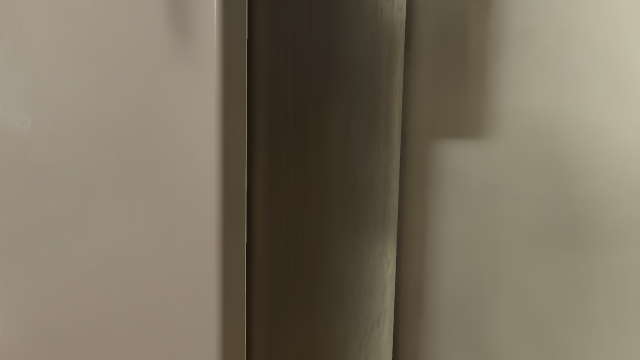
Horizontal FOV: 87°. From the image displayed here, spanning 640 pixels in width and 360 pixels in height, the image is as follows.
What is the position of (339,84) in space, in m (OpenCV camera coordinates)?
(0.021, -0.105, 0.371)

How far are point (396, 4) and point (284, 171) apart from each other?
53.4 cm

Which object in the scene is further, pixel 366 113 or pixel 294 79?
pixel 366 113

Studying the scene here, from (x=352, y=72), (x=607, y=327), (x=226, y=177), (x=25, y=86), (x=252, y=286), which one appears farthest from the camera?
(x=607, y=327)

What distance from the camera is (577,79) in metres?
0.651

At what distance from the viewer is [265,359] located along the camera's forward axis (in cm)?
25.1

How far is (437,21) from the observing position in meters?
0.739

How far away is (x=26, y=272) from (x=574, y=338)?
0.887 metres

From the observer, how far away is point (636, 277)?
635 mm

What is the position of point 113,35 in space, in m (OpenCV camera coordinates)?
(-0.136, -0.095, 0.222)

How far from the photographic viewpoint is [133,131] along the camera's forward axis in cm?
22.1

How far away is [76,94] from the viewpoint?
24.0cm

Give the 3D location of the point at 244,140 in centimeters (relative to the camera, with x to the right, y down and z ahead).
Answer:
(-4.9, -2.5, 21.7)

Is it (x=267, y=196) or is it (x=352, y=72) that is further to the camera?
(x=352, y=72)

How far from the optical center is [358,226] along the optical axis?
472 millimetres

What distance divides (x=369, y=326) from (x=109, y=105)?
503mm

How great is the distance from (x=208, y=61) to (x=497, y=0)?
0.723m

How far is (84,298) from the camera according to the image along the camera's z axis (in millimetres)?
251

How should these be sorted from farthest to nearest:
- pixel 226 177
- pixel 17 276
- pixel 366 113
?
pixel 366 113
pixel 17 276
pixel 226 177

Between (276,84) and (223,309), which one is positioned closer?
(223,309)

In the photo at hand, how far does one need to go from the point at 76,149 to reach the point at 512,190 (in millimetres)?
740

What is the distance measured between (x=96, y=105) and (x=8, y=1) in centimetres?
12.9

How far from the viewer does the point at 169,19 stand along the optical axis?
0.668 ft
